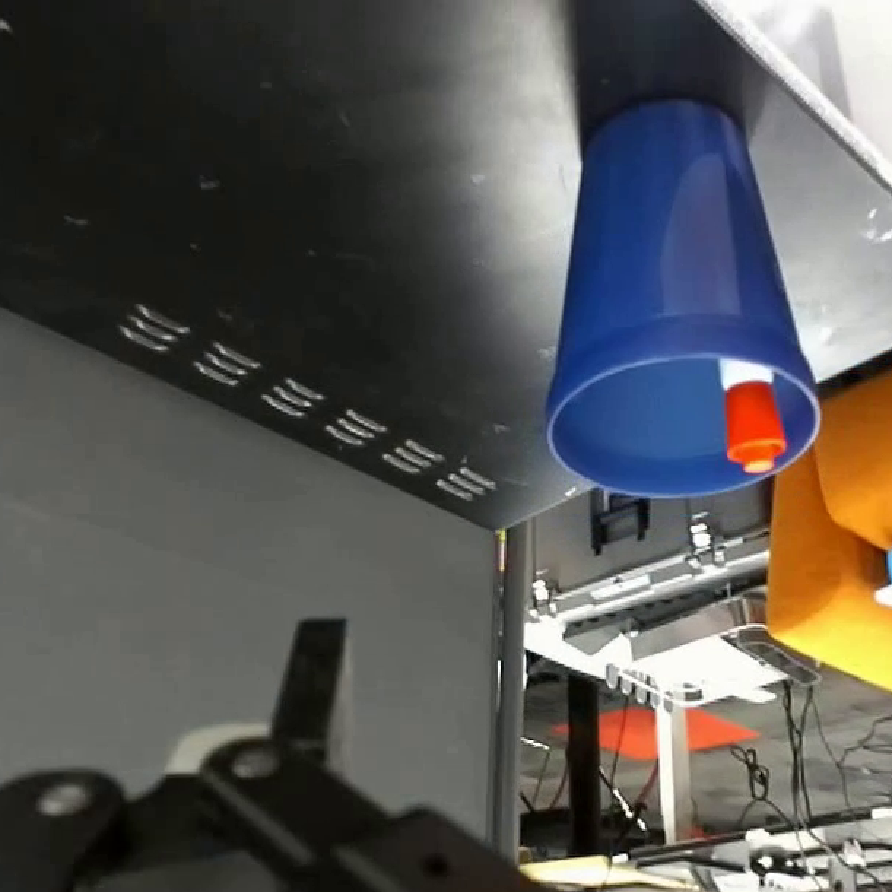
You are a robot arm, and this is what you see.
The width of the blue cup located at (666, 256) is 7 cm.
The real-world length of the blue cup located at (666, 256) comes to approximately 14 cm.
